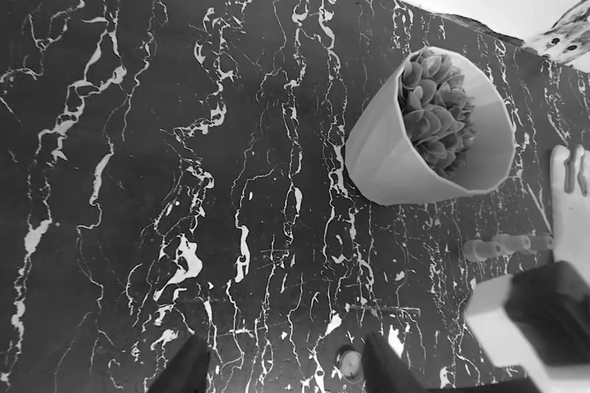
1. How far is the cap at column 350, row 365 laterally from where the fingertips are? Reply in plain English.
Approximately 6 cm right.
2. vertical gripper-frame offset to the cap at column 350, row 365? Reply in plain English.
Roughly 19 cm down.
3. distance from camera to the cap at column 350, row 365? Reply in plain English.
29 cm, roughly.
